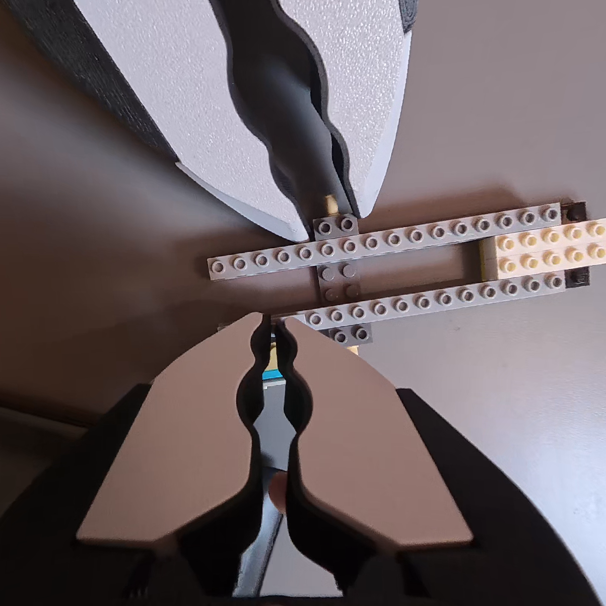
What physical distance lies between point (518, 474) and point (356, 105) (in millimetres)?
157

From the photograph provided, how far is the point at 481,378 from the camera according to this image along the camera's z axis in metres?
0.170

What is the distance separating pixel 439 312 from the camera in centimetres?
16.9

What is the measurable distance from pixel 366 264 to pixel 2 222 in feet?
0.475

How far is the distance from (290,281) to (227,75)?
0.075 m

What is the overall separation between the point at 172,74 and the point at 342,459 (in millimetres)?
101

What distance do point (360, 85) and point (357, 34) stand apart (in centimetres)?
1.2

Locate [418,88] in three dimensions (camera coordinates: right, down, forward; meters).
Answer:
(0.043, -0.079, 0.168)

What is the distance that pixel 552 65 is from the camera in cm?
17.1

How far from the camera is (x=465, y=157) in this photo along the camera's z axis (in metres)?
0.169

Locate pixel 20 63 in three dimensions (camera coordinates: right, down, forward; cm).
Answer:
(-10.7, -8.9, 15.8)

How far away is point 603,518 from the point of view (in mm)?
174

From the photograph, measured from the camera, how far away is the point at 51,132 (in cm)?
15.8

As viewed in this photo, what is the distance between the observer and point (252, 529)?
0.071 m

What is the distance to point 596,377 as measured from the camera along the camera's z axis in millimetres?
173

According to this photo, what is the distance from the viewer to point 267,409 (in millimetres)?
164

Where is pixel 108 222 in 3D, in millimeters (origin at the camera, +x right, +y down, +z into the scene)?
(-77, -30, 160)
